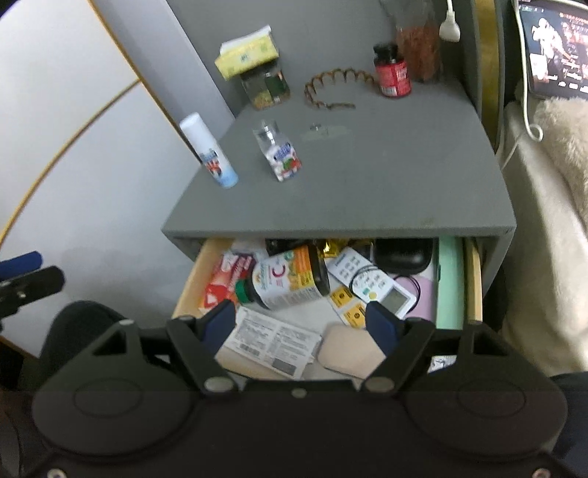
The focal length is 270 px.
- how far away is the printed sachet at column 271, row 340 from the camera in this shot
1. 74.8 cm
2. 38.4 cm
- 2
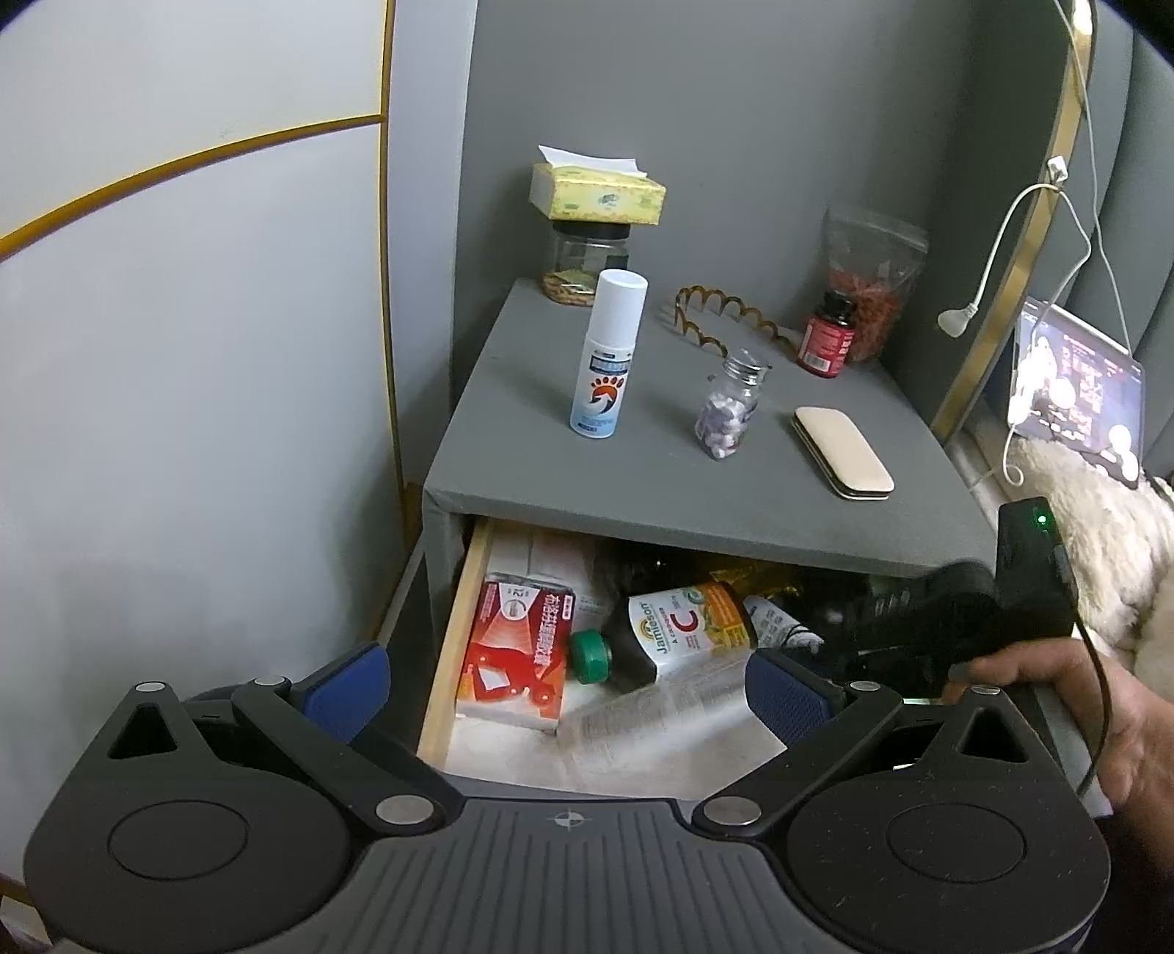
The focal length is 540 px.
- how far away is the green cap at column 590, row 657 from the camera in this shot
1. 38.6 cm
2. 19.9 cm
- 1
